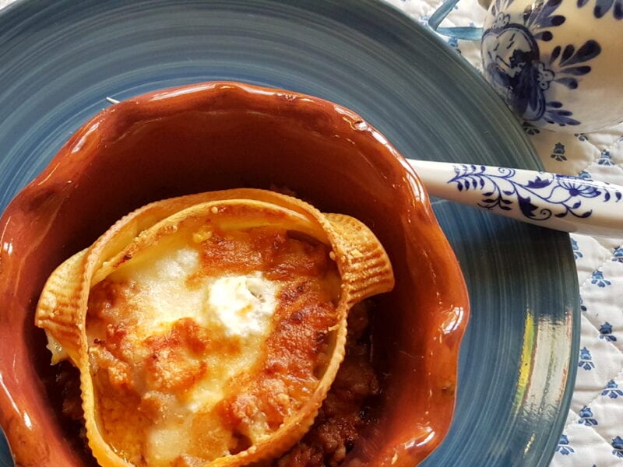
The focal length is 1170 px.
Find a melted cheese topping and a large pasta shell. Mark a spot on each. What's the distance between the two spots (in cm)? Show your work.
Melted cheese topping: pixel (209, 342), depth ≈ 37.2 cm
Large pasta shell: pixel (138, 246), depth ≈ 38.0 cm
Offset in the image plane ≈ 3.8 cm
Depth offset = 38.0 − 37.2 = 0.8 cm
Straight-line distance = √(offset in the image plane² + depth offset²) = √(3.8² + 0.8²) = 3.9 cm
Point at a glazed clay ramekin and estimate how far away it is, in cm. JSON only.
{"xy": [189, 166], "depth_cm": 40.7}
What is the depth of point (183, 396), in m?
0.369
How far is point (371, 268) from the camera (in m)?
0.379
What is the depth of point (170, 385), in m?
0.368
